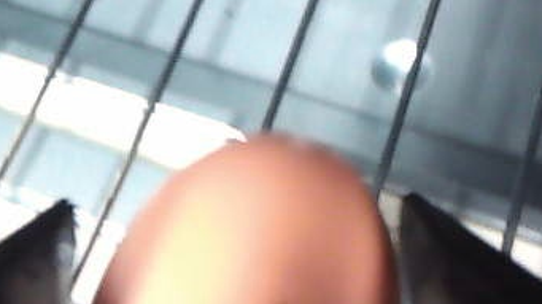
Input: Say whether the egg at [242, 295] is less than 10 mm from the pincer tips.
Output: No.
